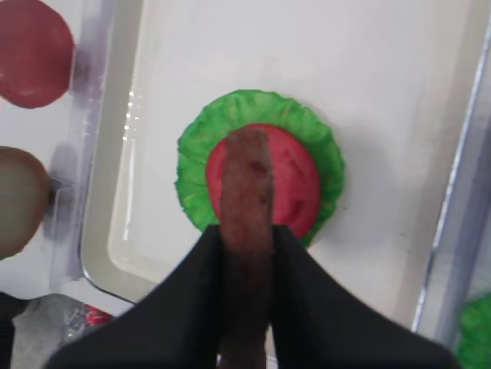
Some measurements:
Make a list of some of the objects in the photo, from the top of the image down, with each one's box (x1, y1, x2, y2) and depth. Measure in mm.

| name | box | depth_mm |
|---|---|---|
| white plastic tray | [81, 0, 489, 326] | 249 |
| red toy tomato | [0, 0, 74, 108] | 277 |
| green toy lettuce | [176, 90, 344, 246] | 262 |
| red toy tomato | [206, 124, 320, 238] | 242 |
| brown round toy food | [0, 147, 50, 260] | 310 |

